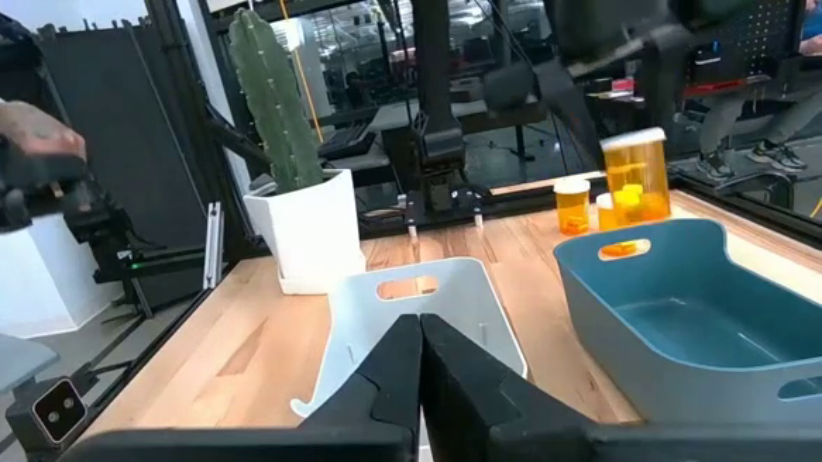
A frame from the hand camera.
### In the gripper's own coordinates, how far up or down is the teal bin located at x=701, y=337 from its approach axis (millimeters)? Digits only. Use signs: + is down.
136

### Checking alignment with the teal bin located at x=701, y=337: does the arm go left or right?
right

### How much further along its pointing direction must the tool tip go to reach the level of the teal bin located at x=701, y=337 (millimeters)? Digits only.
225

